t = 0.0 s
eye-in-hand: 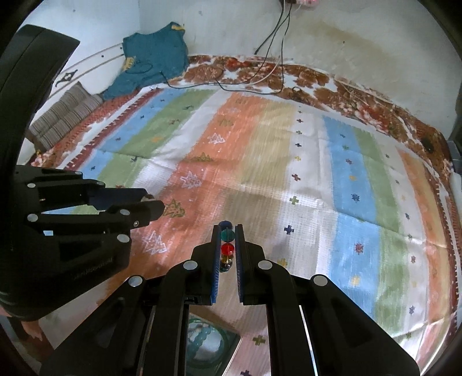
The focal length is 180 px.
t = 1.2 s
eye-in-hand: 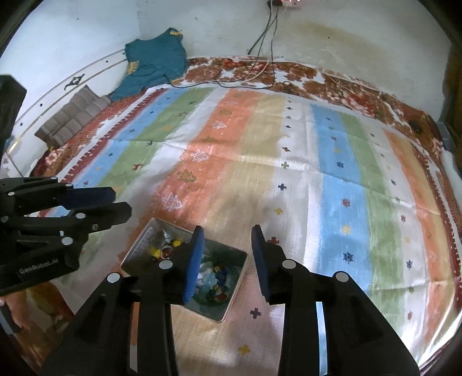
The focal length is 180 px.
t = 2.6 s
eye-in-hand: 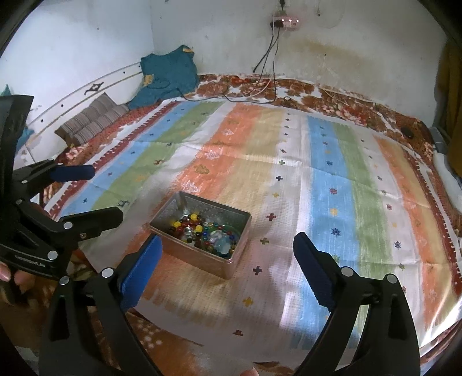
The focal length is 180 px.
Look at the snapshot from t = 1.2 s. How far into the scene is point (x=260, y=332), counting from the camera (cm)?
17.3 cm
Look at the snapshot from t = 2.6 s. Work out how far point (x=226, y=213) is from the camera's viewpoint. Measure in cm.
29.3 cm
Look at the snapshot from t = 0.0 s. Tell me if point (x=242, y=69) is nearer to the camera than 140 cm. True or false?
true
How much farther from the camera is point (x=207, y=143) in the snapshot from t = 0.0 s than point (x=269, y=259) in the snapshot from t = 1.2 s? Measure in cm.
30.3 cm
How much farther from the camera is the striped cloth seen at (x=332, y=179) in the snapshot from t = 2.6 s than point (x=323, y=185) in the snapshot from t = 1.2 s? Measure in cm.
7.2 cm
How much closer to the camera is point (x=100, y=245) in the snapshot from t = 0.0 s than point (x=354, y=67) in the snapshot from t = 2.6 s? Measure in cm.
59.4 cm
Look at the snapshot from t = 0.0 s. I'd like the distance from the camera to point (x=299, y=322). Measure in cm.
4.2 cm
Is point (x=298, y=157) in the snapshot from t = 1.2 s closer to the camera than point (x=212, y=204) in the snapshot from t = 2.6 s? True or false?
false
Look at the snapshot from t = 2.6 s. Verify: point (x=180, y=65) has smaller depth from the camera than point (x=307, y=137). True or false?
false
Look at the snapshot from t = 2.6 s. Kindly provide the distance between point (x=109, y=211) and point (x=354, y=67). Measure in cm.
122.0 cm
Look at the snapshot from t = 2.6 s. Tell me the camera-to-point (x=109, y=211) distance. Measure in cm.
10.9 cm
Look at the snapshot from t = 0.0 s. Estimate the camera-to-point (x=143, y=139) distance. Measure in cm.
40.3 cm
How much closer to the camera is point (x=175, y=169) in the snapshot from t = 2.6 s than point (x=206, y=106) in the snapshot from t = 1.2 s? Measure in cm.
10.1 cm
